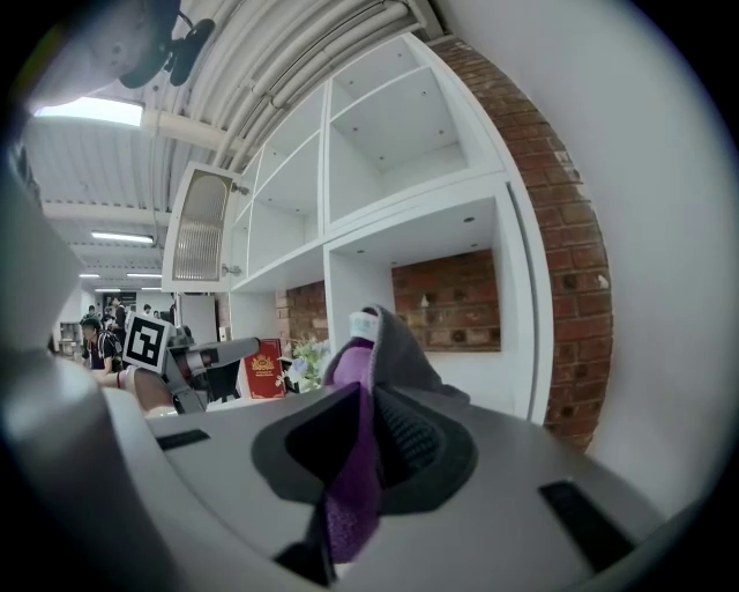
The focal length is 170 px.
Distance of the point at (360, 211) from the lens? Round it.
I'd say 25 cm.
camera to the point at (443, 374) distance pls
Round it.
It's roughly 30 cm from the lens.
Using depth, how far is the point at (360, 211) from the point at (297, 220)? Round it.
roughly 58 cm
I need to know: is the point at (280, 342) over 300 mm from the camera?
Yes
